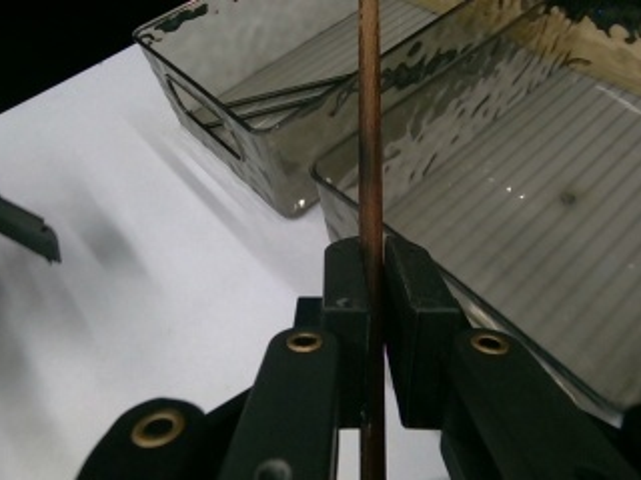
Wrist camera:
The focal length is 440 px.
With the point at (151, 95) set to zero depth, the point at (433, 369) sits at -31.0 cm.
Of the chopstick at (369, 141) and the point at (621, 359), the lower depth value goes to the chopstick at (369, 141).
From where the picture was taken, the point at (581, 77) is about 31.8 cm away.
